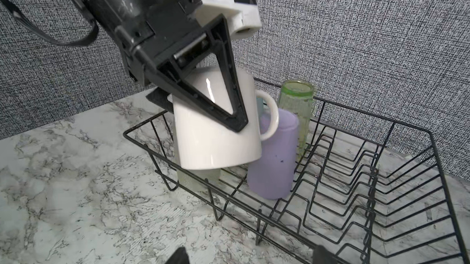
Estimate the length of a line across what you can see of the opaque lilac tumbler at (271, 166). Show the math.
Physical size ≈ 14.5 cm
Edges: (265, 198), (284, 110)
Size in the image = √((284 − 265)² + (198 − 110)²) = 90 px
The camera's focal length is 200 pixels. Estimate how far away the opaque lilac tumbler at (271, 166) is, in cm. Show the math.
Distance from the camera = focal length × physical size / size in the image = 200 × 14.5 / 90 = 32.2 cm
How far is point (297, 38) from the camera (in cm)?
59.3
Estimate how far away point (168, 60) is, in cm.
12.4
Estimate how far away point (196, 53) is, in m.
0.140
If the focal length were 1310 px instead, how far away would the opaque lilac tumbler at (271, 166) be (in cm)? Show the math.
Distance from the camera = focal length × physical size / size in the image = 1310 × 14.5 / 90 = 211.1 cm
